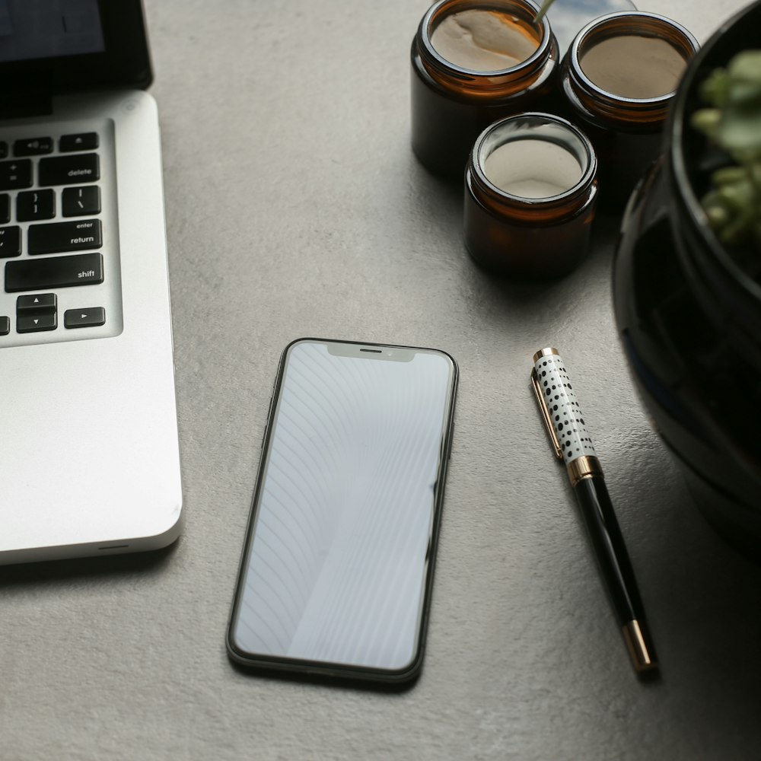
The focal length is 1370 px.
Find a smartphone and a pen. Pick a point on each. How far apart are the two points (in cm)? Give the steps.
Smartphone: pixel (345, 512), depth ≈ 52.4 cm
Pen: pixel (593, 499), depth ≈ 51.6 cm
Difference in the image plane ≈ 9.3 cm
Depth difference = 52.4 - 51.6 = 0.8 cm
Straight-line distance = sqrt(difference in the image plane^2 + depth difference^2) = sqrt(9.3^2 + 0.8^2) = 9.3 cm
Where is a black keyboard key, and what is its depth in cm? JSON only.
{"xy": [64, 237], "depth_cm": 56.2}
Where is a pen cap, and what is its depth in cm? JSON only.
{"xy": [562, 406], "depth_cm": 53.4}
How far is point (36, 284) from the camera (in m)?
0.551
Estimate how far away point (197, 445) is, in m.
0.543
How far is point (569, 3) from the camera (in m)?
0.596
